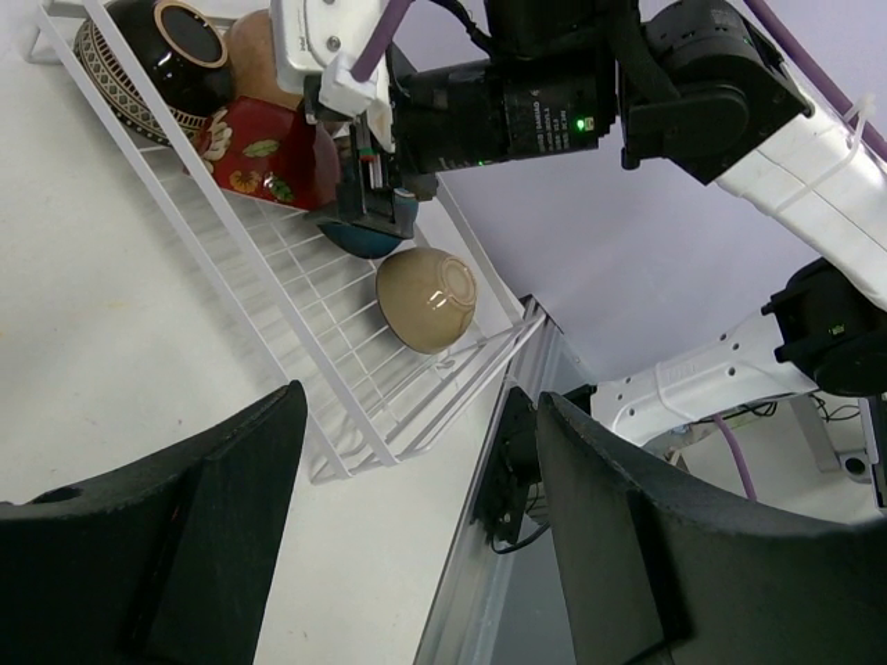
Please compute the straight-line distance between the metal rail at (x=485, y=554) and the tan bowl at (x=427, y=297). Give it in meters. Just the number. 0.285
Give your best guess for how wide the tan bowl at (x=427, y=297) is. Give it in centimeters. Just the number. 9.9
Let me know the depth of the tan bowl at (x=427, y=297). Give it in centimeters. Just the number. 51.0
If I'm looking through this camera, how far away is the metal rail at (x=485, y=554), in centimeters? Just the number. 57.7
